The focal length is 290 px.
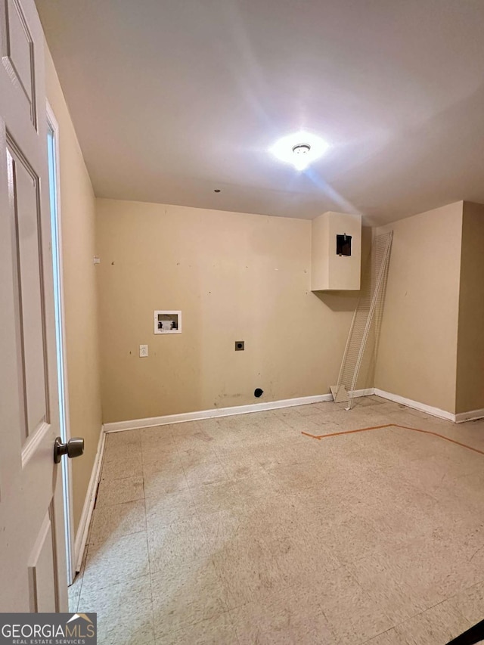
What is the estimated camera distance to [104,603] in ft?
4.08

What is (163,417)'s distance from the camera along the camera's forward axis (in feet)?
10.4

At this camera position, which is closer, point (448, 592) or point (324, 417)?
point (448, 592)

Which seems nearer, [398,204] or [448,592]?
[448,592]

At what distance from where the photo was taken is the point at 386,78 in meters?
1.38

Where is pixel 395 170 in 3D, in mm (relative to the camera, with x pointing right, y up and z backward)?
(1246, 1230, -2336)

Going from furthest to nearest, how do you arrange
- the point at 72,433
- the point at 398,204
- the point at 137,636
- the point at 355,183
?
the point at 398,204 → the point at 355,183 → the point at 72,433 → the point at 137,636

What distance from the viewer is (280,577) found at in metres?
1.36

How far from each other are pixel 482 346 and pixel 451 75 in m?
2.96

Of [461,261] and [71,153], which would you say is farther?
[461,261]

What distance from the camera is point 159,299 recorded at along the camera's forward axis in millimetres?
3129

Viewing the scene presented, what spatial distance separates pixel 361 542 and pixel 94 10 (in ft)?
8.83

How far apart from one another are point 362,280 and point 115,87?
139 inches

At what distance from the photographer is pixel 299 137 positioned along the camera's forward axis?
1.87 metres

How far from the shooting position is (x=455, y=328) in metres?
3.11

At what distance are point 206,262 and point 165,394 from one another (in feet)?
5.08

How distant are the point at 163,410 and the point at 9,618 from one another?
9.14 ft

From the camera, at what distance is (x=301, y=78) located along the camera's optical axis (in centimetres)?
138

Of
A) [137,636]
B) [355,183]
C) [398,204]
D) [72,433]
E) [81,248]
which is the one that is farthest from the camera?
[398,204]

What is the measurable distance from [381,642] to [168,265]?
10.0ft

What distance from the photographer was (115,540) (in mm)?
1589

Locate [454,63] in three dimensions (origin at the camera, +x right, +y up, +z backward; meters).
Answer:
(0.96, 1.17, -1.30)

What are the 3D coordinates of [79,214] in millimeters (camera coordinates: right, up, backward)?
(-1061, 704, -1879)
